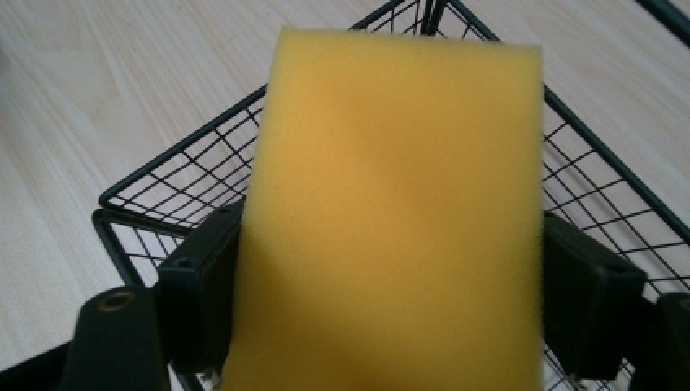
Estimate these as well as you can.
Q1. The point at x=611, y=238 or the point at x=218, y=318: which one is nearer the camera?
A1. point at x=218, y=318

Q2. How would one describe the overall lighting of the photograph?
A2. Rather dim and soft.

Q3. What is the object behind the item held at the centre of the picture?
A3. It is a black wire mesh basket.

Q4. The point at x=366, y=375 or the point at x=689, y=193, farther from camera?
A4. point at x=689, y=193

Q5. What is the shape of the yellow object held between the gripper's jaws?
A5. Roughly a rectangular block.

